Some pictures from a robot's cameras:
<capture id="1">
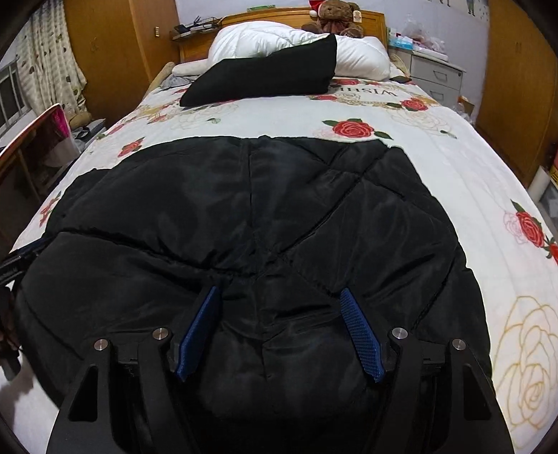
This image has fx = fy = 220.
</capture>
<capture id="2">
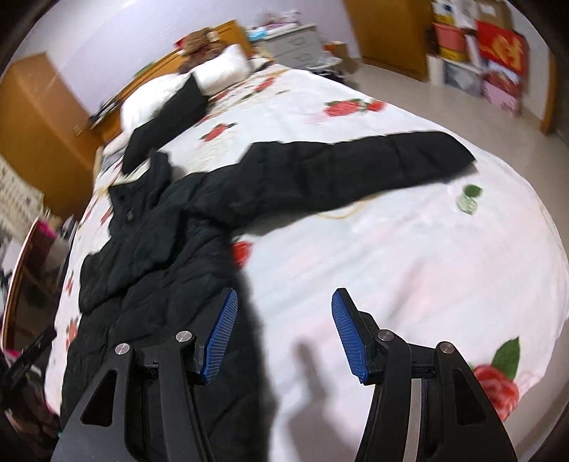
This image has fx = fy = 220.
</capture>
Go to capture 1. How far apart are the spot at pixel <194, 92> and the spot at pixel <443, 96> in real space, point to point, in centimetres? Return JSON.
{"value_cm": 132.5}

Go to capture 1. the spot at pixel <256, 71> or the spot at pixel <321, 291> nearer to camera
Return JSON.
{"value": "spot at pixel <321, 291>"}

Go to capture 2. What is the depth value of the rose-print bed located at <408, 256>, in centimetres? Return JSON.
{"value_cm": 17.4}

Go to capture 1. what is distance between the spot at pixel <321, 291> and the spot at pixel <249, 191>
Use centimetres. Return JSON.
{"value_cm": 7.3}

